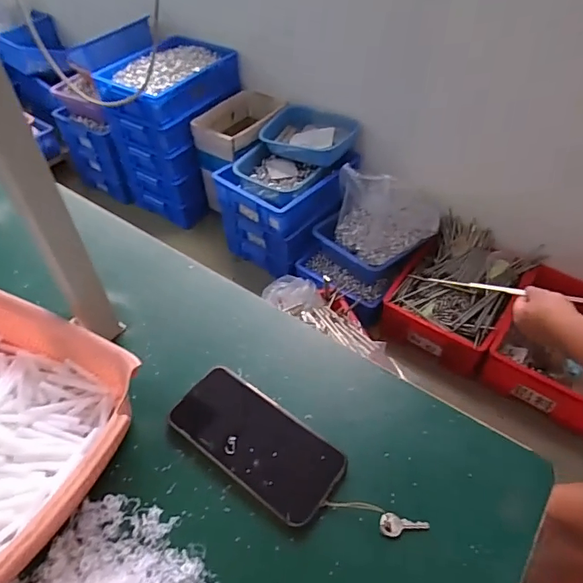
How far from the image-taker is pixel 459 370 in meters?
1.227

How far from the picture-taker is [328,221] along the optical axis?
1422 millimetres

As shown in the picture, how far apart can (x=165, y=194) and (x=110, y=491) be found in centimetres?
134.1

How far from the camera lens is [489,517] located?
38.0 centimetres

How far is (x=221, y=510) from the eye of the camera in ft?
1.269

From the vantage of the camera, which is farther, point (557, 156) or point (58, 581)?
point (557, 156)

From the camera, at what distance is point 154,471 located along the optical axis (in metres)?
0.407

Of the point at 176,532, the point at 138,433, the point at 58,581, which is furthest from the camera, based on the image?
the point at 138,433

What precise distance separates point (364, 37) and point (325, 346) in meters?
1.936

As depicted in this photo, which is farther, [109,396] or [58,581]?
[109,396]

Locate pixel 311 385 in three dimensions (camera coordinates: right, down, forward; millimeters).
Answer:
(20, 94, 464)

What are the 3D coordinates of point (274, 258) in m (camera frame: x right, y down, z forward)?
(-0.054, -0.104, 1.444)

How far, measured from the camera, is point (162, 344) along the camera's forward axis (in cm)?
50.0

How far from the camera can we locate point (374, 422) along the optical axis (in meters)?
0.434

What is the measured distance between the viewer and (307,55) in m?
2.157

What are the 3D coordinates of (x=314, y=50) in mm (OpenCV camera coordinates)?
(107, -1108, 2127)

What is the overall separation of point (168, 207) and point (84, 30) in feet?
3.781

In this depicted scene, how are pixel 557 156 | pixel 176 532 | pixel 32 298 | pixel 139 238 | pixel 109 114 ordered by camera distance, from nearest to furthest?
pixel 176 532, pixel 32 298, pixel 139 238, pixel 557 156, pixel 109 114

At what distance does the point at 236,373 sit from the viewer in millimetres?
469

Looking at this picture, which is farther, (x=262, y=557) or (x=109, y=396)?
(x=109, y=396)

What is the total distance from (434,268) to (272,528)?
3.616 ft

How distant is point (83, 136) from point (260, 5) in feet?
3.394

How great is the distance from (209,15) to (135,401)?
83.66 inches
